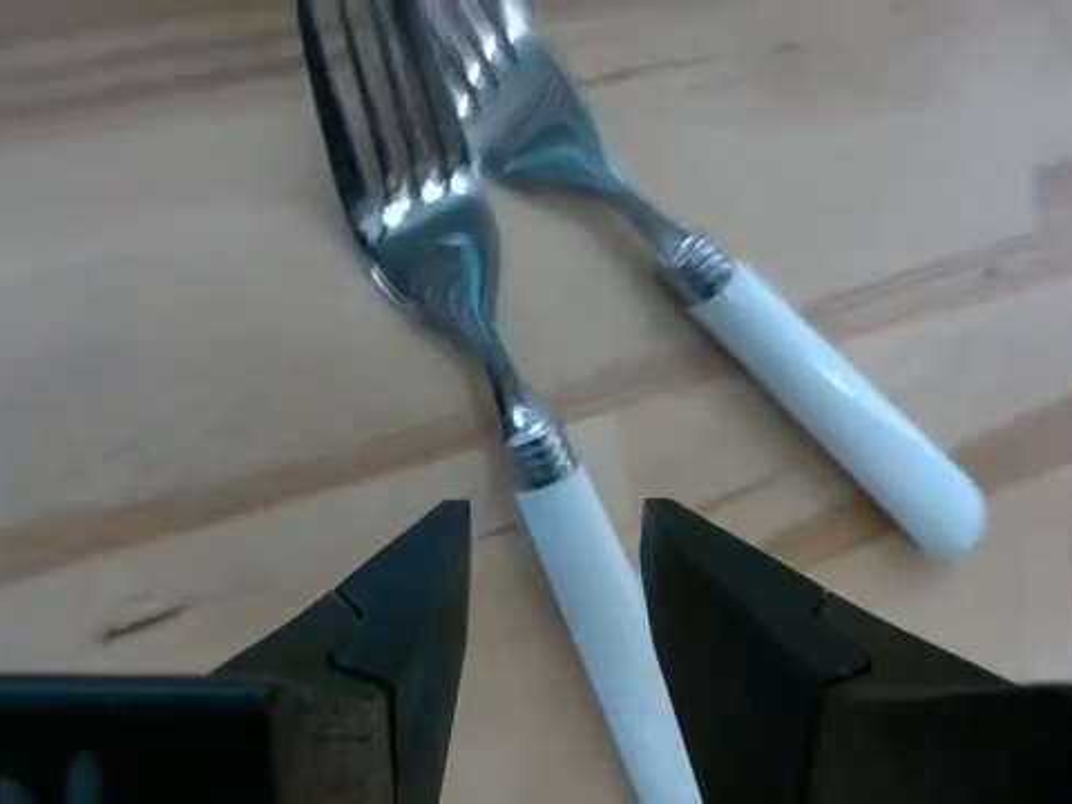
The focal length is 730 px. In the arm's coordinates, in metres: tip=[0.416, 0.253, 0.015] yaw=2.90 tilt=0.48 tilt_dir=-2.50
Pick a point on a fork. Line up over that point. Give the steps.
Fork: at (523, 110)
Going straight down, the gripper lands at: (533, 521)
Offset right in the picture ≈ -0.003 m
Offset up in the picture ≈ 0.069 m
Picture right, in the arm's axes = (cos(yaw), sin(yaw)) = (cos(2.90), sin(2.90)) = (-0.971, 0.239)
Picture up, in the arm's axes = (-sin(yaw), cos(yaw)) = (-0.239, -0.971)
Move = offset right × picture right + offset up × picture up = -0.003 × (-0.971, 0.239) + 0.069 × (-0.239, -0.971) = (-0.014, -0.068) m
Goal = tip + move = (0.416, 0.253) + (-0.014, -0.068) = (0.402, 0.185) m
Length of the move = √((-0.014)² + (-0.068)²) = 0.069 m
Already lined up (within 0.02 m)? 0.069 ≥ 0.02, so no
